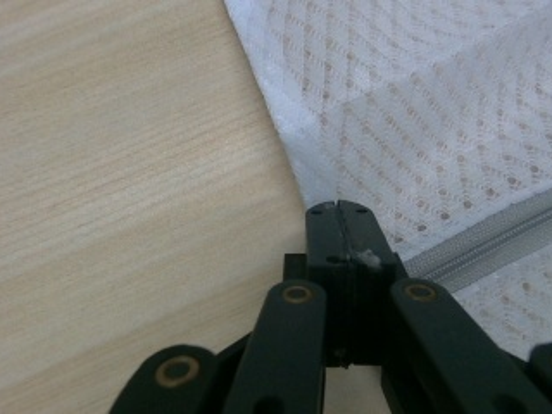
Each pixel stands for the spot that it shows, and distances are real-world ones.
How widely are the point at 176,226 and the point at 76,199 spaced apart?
0.102 feet

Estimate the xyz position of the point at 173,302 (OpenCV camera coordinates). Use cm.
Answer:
(-3.0, 2.8, 11.3)

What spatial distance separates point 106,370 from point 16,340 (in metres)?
0.027

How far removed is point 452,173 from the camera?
0.389ft

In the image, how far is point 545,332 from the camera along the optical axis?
11.1 cm

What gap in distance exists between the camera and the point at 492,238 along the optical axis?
4.18 inches

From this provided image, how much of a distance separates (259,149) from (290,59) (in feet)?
0.107

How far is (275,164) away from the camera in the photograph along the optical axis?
4.64 inches

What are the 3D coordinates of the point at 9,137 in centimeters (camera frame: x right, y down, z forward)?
(-8.0, -2.1, 11.9)

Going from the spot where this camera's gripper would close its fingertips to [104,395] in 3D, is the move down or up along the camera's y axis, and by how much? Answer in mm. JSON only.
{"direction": "down", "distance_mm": 47}

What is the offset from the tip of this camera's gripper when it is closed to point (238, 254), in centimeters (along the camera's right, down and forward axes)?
(-3.0, 0.7, 0.3)

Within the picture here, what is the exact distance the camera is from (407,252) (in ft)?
0.319

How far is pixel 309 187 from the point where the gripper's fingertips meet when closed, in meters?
0.016

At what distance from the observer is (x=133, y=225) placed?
11.6 cm

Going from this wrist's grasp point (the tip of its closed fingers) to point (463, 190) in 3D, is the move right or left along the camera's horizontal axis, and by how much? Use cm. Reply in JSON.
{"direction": "right", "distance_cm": 4.2}

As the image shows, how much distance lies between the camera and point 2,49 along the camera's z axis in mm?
122

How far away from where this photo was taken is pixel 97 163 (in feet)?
0.386

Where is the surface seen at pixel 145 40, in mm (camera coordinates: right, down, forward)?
(-41, -53, 122)

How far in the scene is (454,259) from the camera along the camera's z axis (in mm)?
97

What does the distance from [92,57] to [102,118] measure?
0.065 feet

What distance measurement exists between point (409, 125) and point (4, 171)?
0.125 m

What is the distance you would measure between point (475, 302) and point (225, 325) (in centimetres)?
7.2
